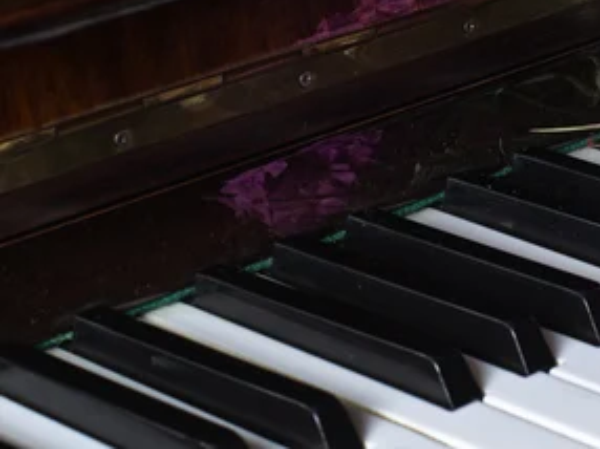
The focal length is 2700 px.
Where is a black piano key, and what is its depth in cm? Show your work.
Position in the image: (340, 336)
Edges: (198, 280), (479, 389)
Span in pixels = sqrt((479 - 198)**2 + (389 - 280)**2) = 301 px
Real span ~ 7.5 cm
Distance from the camera = focal length * real span / span in pixels = 2700 * 7.5 / 301 = 67.3 cm
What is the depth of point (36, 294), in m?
0.674
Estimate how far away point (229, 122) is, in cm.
70.3
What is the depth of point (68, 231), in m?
0.678
